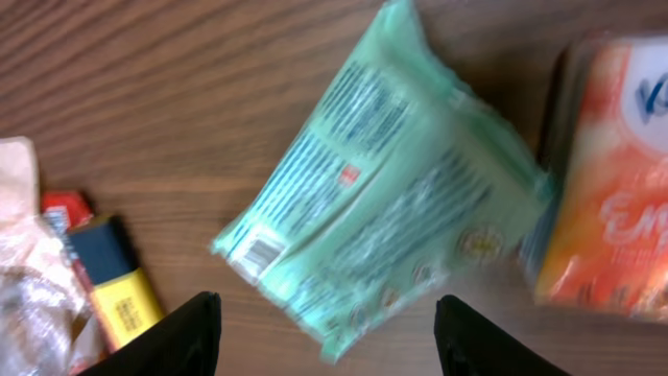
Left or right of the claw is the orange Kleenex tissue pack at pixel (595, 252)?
Right

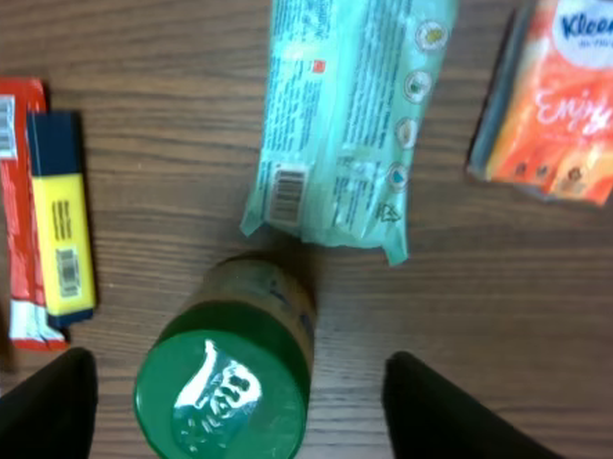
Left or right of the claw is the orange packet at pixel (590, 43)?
Right

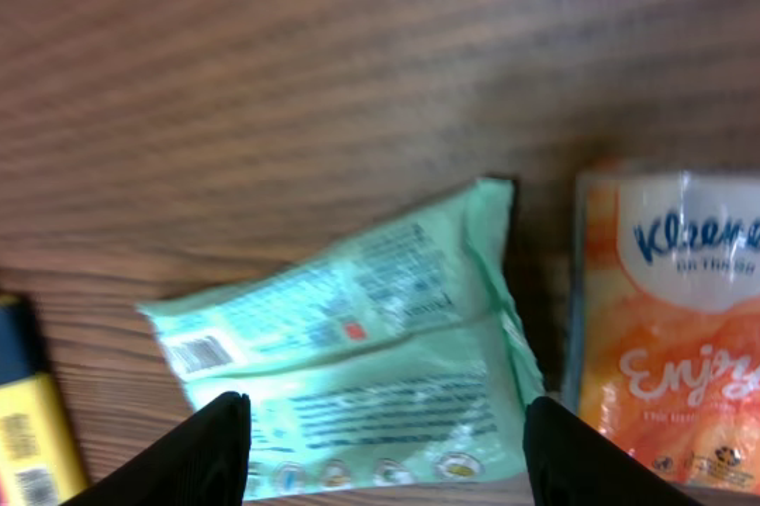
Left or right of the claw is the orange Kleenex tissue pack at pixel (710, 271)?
Right

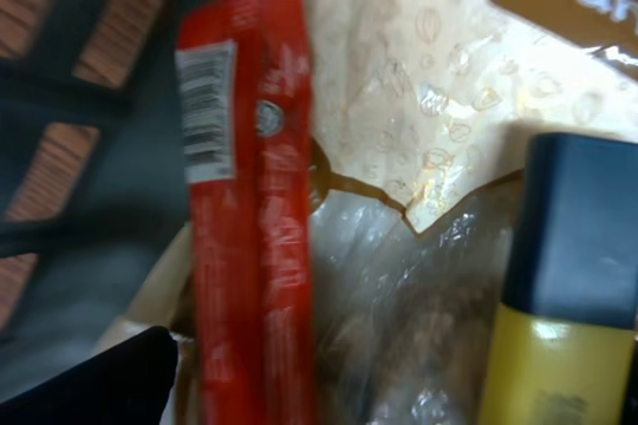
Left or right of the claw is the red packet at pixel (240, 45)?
Left

